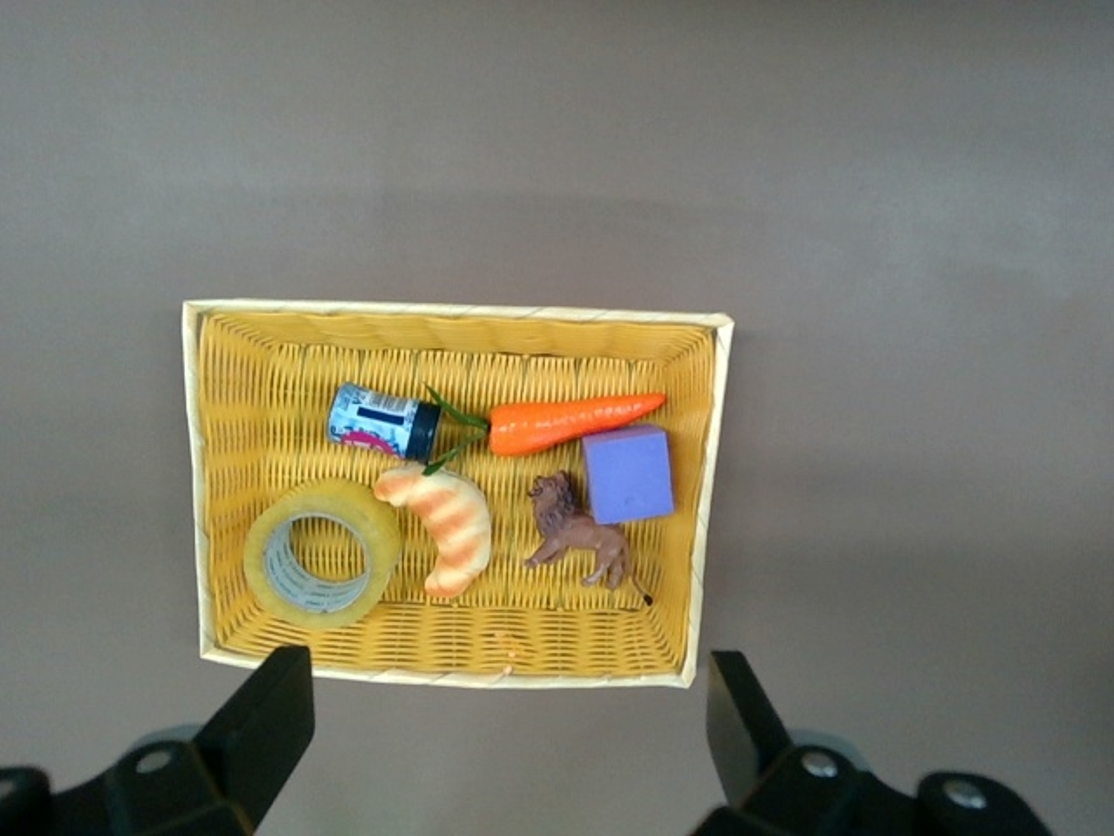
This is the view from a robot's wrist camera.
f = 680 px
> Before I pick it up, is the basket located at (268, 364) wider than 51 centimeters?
no
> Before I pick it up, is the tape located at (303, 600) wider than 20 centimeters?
no
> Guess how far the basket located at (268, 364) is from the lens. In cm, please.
Approximately 54.0 centimeters.
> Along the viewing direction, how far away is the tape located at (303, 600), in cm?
Estimated at 53.6 centimeters.
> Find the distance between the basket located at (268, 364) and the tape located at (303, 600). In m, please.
0.190 meters or so.
